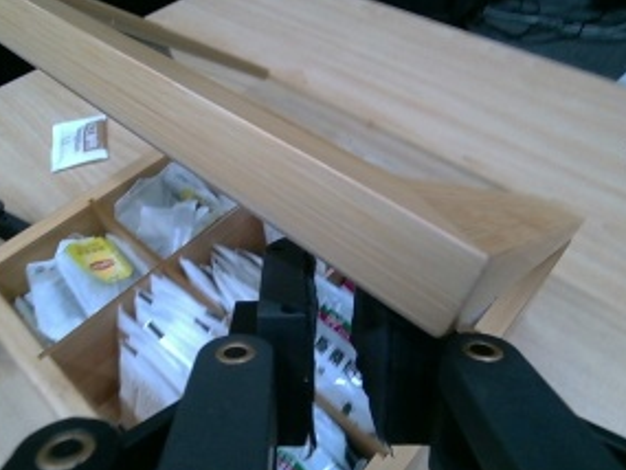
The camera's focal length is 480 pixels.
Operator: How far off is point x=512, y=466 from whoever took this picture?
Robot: 0.05 m
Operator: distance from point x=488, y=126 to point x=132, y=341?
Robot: 0.35 m
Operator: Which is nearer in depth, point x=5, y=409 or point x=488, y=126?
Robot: Point x=5, y=409
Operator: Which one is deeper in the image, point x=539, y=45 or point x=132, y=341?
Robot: Point x=539, y=45
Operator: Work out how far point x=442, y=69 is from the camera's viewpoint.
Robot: 0.49 m
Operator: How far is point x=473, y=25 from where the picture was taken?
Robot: 1.90 m
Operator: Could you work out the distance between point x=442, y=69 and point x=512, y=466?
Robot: 0.49 m
